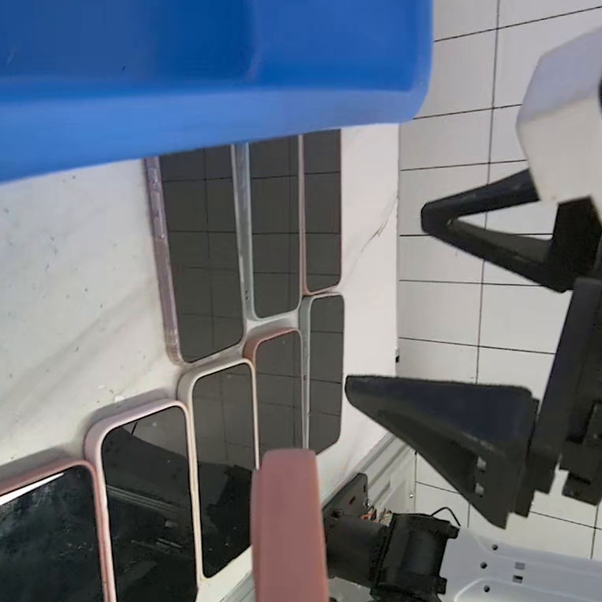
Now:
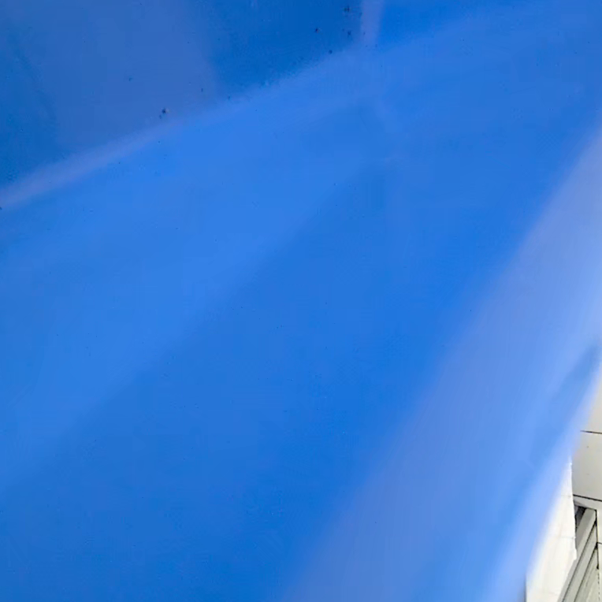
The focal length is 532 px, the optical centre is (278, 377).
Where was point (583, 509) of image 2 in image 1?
hidden
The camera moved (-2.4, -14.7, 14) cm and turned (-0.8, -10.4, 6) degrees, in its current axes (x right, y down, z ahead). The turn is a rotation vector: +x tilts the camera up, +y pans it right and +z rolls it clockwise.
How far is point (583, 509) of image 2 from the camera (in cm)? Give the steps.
Match in image 1: hidden, so can't triangulate
Depth ~ 61.8 cm
